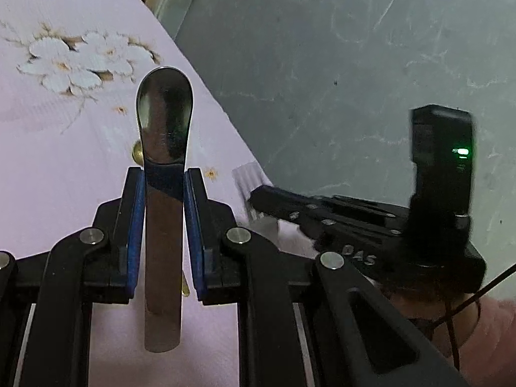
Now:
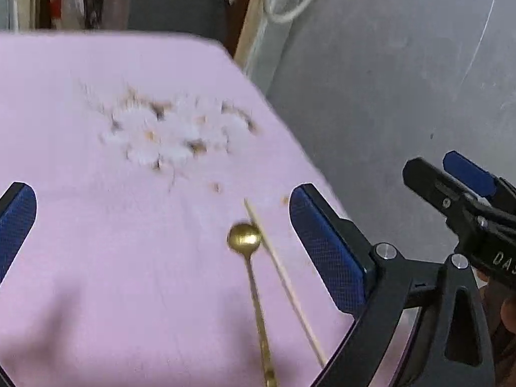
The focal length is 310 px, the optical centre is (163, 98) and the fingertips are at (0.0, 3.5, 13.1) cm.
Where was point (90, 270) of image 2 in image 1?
[8, 182]
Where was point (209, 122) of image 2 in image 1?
[116, 54]
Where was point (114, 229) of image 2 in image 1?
[29, 146]
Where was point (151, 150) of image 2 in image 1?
[63, 78]
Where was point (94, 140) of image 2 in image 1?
[11, 70]
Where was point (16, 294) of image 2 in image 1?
out of view
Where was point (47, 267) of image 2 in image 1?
out of view
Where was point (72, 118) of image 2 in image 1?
out of view
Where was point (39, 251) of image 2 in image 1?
out of view
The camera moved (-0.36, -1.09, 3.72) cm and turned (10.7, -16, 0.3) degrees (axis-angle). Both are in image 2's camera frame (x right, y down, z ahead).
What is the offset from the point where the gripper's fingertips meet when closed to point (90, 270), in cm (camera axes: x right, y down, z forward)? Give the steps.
Same point in image 1: (8, 182)
Lens distortion: too large to triangulate
Estimated depth: about 18.7 cm
Right of the camera: about -5.0 cm
Down from the camera: about 12.0 cm
Offset = (right, down, depth) - fingertips = (-5.0, 12.0, 18.7) - (0.0, 3.5, 13.1) = (-5.0, 8.5, 5.6) cm
Between the fingers? no
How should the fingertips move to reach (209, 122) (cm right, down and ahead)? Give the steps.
Same point in image 1: (116, 54)
Lens distortion: small
With the camera's turn undone = (116, 54) rotated by (-10.7, 16, -0.3) degrees = (203, 113)
Disparity in y = 113 - 122 = -9 px, too small to triangulate
Estimated depth: about 36.1 cm
Right of the camera = (x - centre x) * depth / focal length = (209 - 163) * 36.1 / 310 = 5.4 cm
Down from the camera = (y - centre y) * depth / focal length = (122 - 98) * 36.1 / 310 = 2.8 cm
Offset = (right, down, depth) - fingertips = (5.4, 2.8, 36.1) - (0.0, 3.5, 13.1) = (5.4, -0.7, 23.0) cm
Between the fingers? no
